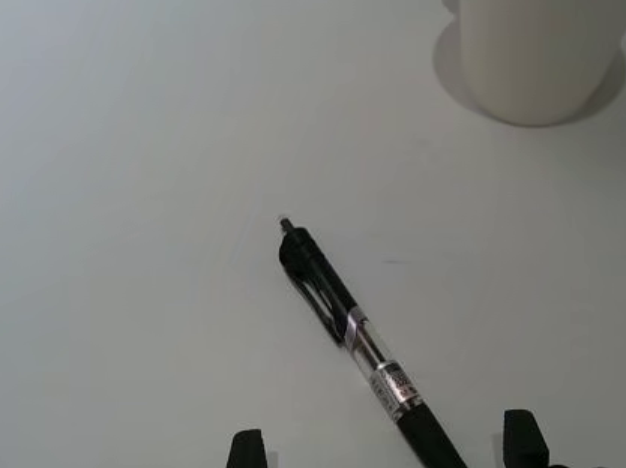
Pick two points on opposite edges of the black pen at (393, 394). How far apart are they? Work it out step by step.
Physical span ≈ 1.4 cm
Opposite edges: (380, 403), (411, 382)
Span in the image = sqrt((411 - 380)^2 + (403 - 382)^2) = 37 px
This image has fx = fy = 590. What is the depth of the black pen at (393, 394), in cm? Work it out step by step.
Distance from the camera = focal length * physical span / span in the image = 590 * 1.4 / 37 = 22.3 cm
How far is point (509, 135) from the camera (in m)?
0.29
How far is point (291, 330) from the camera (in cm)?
24.4
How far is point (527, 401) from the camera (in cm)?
21.9
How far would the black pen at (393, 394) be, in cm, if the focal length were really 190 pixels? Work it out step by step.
Distance from the camera = focal length * physical span / span in the image = 190 * 1.4 / 37 = 7.2 cm
